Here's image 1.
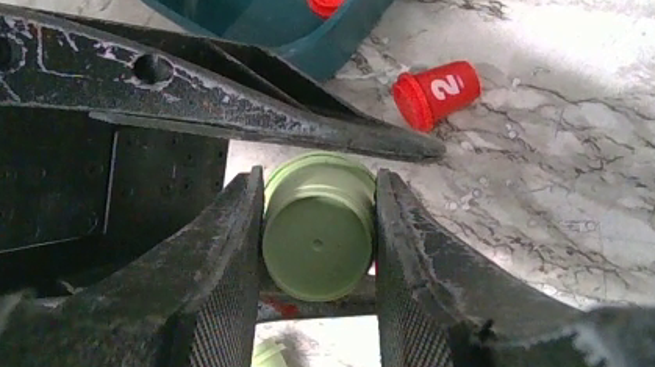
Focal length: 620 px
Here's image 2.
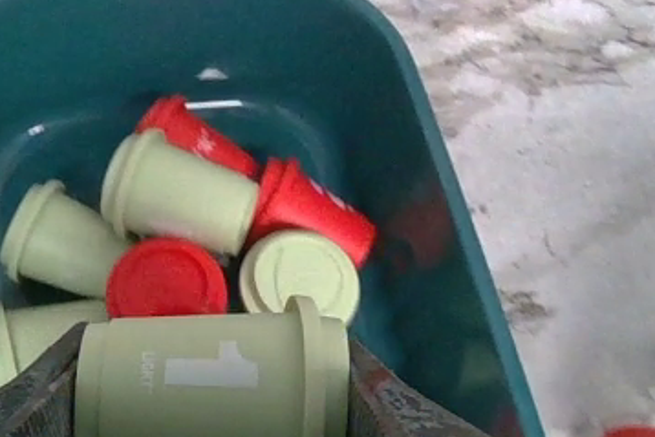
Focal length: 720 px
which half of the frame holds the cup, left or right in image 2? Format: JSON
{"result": "left"}
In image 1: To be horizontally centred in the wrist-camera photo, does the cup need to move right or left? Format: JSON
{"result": "left"}
